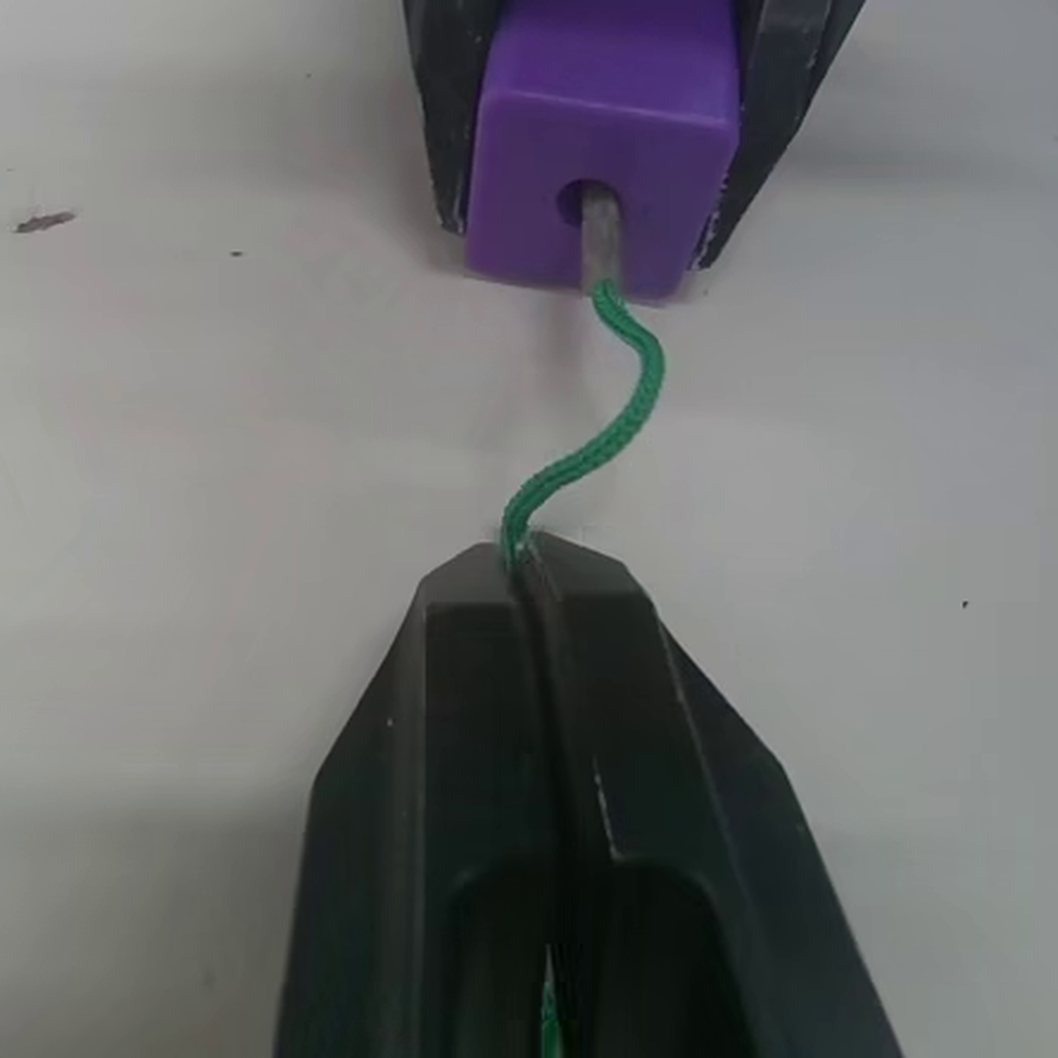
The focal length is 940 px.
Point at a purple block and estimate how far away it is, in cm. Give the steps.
Position in the image: (612, 60)
Endpoints: (482, 108), (736, 143)
Apparent span = √((736 - 482)² + (143 - 108)²) = 256 px
Physical span ≈ 2.8 cm
Depth = focal length · physical span / apparent span = 940 · 2.8 / 256 = 10.3 cm
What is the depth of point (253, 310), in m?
0.118
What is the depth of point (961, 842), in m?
0.092
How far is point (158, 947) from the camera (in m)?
0.081
